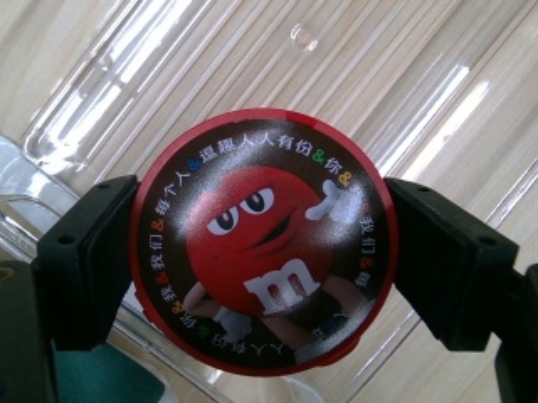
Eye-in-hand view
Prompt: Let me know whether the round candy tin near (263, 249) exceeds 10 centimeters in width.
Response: nope

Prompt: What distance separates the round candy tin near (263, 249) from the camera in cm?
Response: approx. 8.8 centimeters

